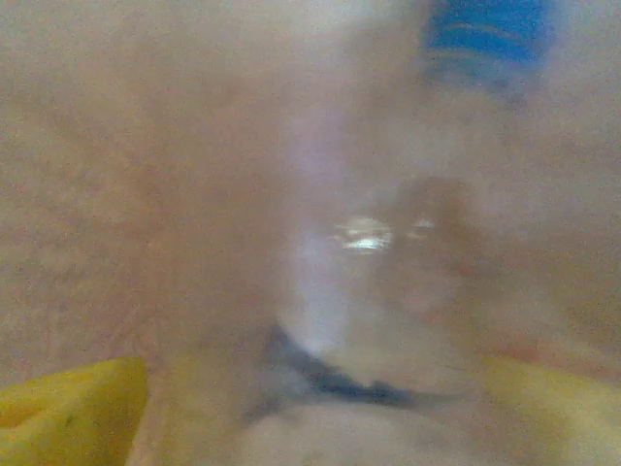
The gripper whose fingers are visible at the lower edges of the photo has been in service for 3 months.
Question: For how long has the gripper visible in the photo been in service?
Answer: 3 months

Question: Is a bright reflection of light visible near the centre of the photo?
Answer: Yes

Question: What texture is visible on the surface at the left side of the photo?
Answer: The surface shows faint, uneven lines.

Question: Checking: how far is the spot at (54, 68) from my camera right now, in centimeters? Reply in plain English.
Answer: The picture puts the spot at (54, 68) at a depth of 25.6 cm.

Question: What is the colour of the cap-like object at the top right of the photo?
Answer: Blue

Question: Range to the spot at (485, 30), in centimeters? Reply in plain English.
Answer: The estimated depth of the spot at (485, 30) from the camera is 26.1 cm.

